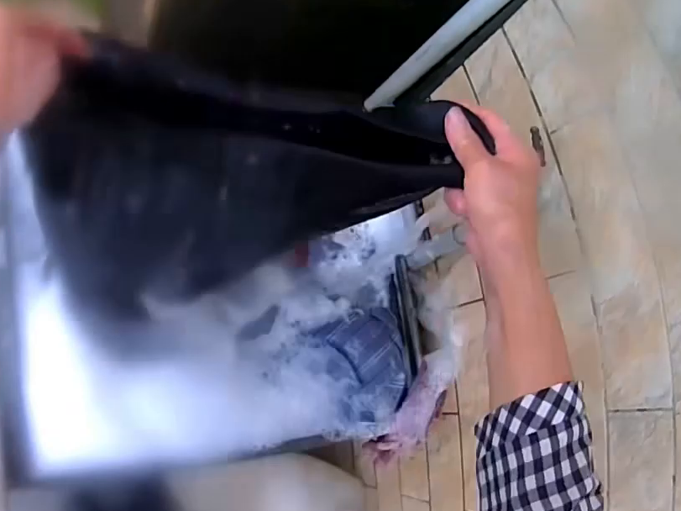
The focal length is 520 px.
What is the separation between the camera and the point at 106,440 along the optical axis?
51.3 cm

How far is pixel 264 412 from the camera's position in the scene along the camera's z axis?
60.3 cm

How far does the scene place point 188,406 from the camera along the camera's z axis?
56.5 cm

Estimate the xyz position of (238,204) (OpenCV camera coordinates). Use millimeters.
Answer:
(-88, -44, 445)

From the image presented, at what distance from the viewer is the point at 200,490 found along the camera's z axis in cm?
90.3

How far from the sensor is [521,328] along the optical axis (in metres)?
0.346

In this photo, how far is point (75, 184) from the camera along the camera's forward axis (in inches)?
14.62

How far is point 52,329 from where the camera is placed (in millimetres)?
532

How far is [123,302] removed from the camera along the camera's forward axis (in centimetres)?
56.6

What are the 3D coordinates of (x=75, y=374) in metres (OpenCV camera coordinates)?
(-0.300, 0.135, 0.525)

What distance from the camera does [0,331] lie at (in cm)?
50.9
